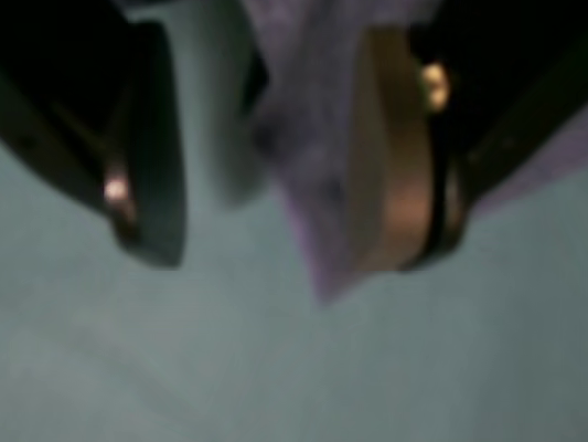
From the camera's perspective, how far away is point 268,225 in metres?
0.137

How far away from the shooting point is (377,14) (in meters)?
0.132

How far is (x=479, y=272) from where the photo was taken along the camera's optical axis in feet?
0.547

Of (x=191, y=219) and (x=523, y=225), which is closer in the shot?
(x=191, y=219)

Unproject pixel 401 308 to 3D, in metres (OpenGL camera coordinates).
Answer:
(0.028, -0.023, -0.157)

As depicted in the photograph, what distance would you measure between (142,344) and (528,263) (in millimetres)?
111

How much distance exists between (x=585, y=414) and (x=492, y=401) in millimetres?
38

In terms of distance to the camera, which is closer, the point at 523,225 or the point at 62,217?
the point at 62,217

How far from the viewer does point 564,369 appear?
186 mm

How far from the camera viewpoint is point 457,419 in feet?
0.562

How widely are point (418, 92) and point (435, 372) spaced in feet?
0.353

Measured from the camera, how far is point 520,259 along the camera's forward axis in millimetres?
172

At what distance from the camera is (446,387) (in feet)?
0.552

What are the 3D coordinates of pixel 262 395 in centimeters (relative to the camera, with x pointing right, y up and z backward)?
(-0.8, -4.2, -14.4)

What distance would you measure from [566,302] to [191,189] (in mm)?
121

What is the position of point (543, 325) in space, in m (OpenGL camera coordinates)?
(0.073, -0.030, -0.180)

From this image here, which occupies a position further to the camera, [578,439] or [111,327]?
[578,439]

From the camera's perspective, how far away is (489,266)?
16.8cm

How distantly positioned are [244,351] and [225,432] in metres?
0.019

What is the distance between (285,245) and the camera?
14.0cm
